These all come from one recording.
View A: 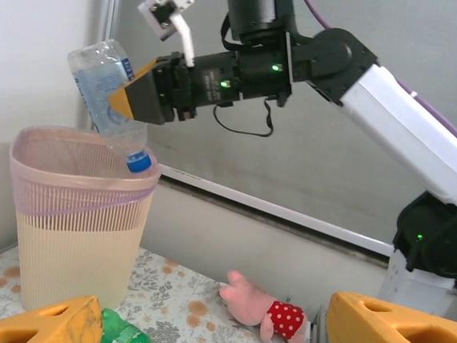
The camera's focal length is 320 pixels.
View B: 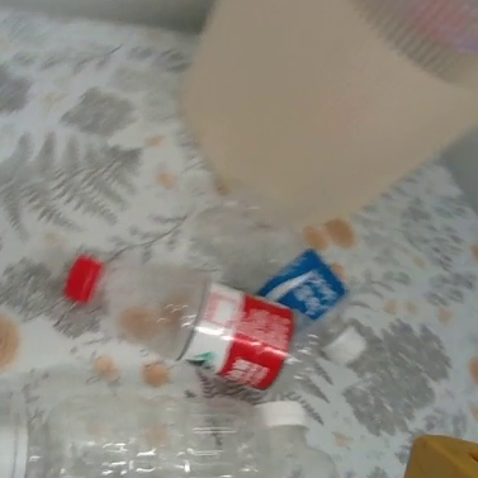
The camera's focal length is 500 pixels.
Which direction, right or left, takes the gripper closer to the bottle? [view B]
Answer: left
